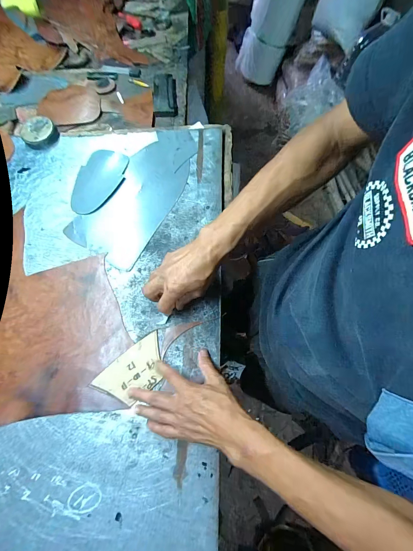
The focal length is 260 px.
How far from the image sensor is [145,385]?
0.419 meters

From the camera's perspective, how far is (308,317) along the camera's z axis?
1.051ft

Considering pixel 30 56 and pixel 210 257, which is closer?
pixel 210 257

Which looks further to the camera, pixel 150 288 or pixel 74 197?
pixel 74 197

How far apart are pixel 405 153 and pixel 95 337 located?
0.465 meters

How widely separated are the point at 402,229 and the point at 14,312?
56.9 centimetres

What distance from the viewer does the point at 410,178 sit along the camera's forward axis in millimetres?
191

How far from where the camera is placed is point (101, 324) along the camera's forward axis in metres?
0.458

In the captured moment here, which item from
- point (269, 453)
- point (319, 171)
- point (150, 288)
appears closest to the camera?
point (269, 453)

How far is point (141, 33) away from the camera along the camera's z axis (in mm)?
822

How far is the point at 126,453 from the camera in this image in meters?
0.390

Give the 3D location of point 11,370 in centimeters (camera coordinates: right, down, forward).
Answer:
(-32.1, 15.6, 43.5)

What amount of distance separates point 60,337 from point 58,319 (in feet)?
0.103

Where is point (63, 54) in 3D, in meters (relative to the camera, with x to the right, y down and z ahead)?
(-0.418, -0.648, 0.777)

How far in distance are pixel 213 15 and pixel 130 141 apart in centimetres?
101.9

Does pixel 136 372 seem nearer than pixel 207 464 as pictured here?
No

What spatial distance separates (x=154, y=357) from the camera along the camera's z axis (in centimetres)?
43.5

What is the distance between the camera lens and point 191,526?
35.5 centimetres

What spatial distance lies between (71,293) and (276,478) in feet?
1.369

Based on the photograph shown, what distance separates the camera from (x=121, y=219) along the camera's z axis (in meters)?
0.537

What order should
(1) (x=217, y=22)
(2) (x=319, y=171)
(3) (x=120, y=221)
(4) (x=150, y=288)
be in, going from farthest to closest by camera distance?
(1) (x=217, y=22)
(3) (x=120, y=221)
(4) (x=150, y=288)
(2) (x=319, y=171)

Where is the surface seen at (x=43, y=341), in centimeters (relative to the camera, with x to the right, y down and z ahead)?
(-27.6, 11.2, 44.9)

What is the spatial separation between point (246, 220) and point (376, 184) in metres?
0.168
